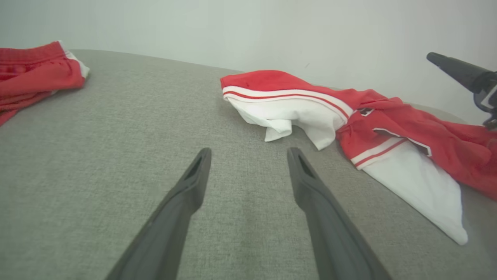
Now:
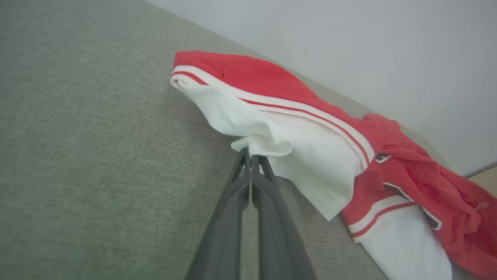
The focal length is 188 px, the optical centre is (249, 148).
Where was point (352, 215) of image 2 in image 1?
[351, 152]
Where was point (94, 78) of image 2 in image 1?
[177, 103]
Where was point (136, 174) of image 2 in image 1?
[211, 141]
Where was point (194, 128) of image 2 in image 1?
[235, 119]
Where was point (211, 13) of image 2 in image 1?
[225, 58]
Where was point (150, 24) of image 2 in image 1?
[193, 73]
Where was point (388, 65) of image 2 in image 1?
[379, 55]
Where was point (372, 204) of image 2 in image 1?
[370, 147]
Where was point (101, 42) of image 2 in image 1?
[173, 87]
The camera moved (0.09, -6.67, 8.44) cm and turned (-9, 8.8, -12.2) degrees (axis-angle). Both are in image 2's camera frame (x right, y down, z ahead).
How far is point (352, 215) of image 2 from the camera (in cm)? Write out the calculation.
In image 1: (351, 152)
Lens distortion: small
Without the rotation = (351, 152) rotated by (9, -8.8, 12.2) degrees = (317, 140)
Shift in y = 140 − 215 = -75 px
Pixels from centre = 140 − 148 = -8 px
Depth = (focal length × move down − pixels from centre × move ahead) / shift = (188 × (-6.67) − (-8) × 8.44) / (-75) = (-1253.96 − (-67.52)) / (-75) = -1186.44 / (-75) = 15.8 cm
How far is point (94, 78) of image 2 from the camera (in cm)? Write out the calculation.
In image 1: (177, 103)
Lens distortion: too large to triangulate
Estimated depth ≈ 13.2 cm
